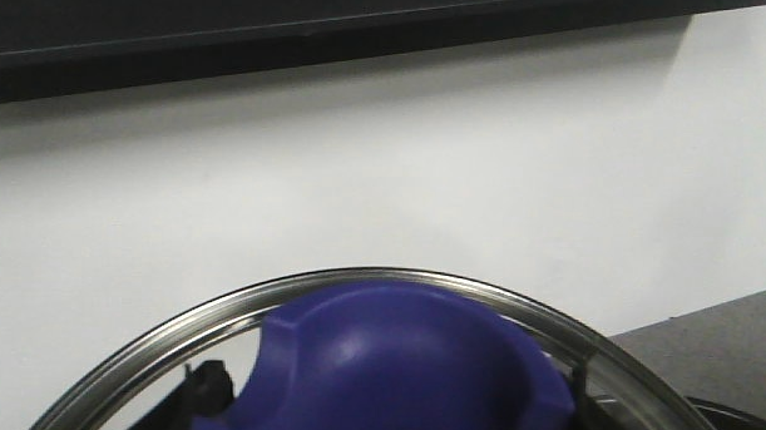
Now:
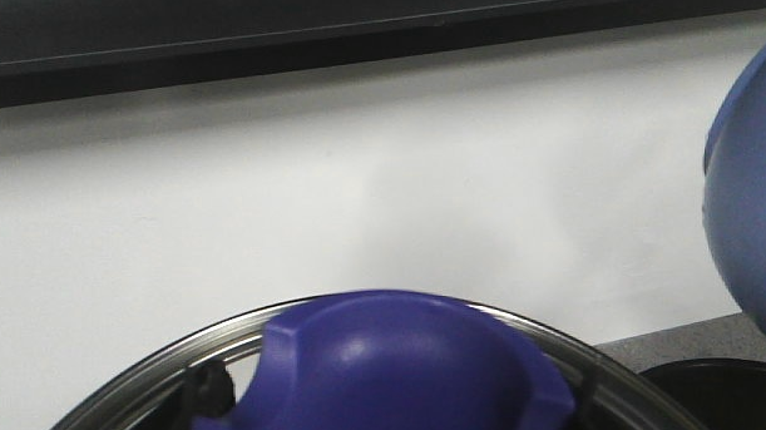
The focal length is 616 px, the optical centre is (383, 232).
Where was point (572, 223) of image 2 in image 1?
[466, 245]
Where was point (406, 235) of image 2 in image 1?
[287, 265]
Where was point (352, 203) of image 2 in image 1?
[221, 234]
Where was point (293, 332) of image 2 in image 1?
moved
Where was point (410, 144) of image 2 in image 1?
[284, 166]
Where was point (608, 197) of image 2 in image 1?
[502, 216]
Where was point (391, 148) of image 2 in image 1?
[263, 171]
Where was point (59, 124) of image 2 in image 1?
out of view
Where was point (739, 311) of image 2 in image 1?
[637, 324]
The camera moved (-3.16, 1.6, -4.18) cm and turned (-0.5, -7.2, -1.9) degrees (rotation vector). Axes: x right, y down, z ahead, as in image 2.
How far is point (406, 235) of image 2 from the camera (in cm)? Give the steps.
In image 1: (287, 265)
Lens distortion: small
Corrected for the turn = (287, 265) rotated by (0.5, 7.2, 1.9) degrees = (364, 257)
Shift in x = 364 - 406 = -42 px
Pixels from centre = 364 - 383 = -19 px
Depth = (focal length * move right - pixels from centre * move ahead) / shift = (616 * (-3.16) - (-19) * (-4.18)) / (-42) = (-1946.56 - 79.42) / (-42) = -2025.98 / (-42) = 48.2 cm
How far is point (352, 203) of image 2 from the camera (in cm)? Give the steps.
In image 1: (221, 234)
Lens distortion: small
Corrected for the turn = (221, 234) rotated by (0.5, 7.2, 1.9) degrees = (302, 225)
Shift in x = 302 - 352 = -50 px
Pixels from centre = 302 - 383 = -81 px
Depth = (focal length * move right - pixels from centre * move ahead) / shift = (616 * (-3.16) - (-81) * (-4.18)) / (-50) = (-1946.56 - 338.58) / (-50) = -2285.14 / (-50) = 45.7 cm
